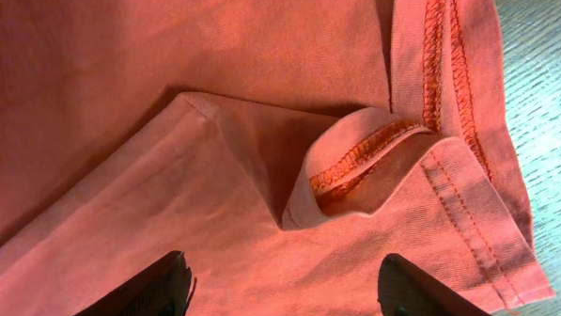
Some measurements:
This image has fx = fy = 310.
In camera coordinates, the curled-up hem seen at (361, 166) has a depth of 117 mm.
In camera coordinates, the point at (232, 298) has a depth of 160 mm.
In camera coordinates, the point at (179, 3) has a depth of 122 mm.
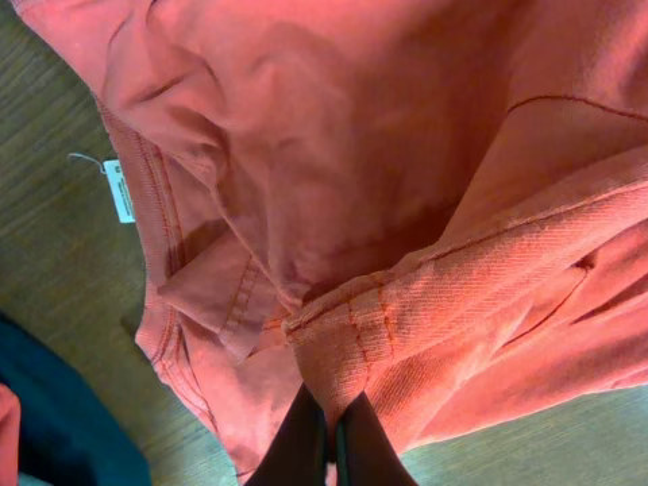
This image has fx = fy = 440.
In camera coordinates, the navy cloth seen at (38, 386) has a depth of 237 mm.
In camera coordinates, the point at (22, 220) has a depth of 233 mm.
In camera coordinates, the shirt seen at (416, 203) has a depth of 203 mm.
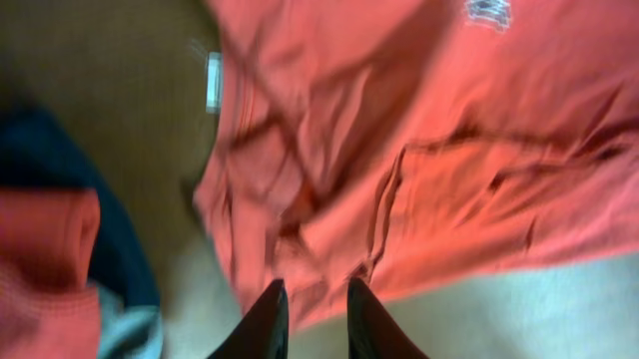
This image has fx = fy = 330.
In camera coordinates, the rumpled shirt seen at (449, 149) has a depth of 234 mm.
In camera coordinates, the point at (488, 79) has a depth of 242 mm.
In camera coordinates, the point at (300, 268) has a depth of 254 mm.
